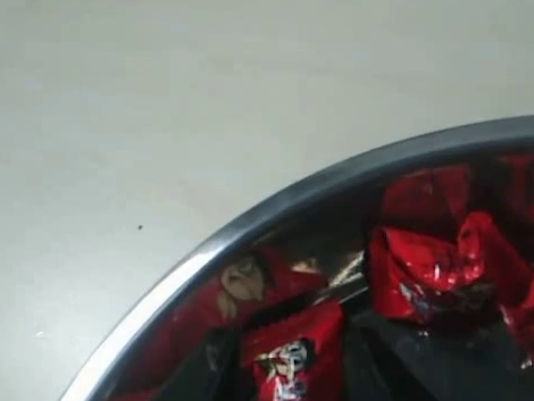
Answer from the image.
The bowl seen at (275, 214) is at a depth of 14 cm.
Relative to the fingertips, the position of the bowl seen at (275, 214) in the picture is higher.
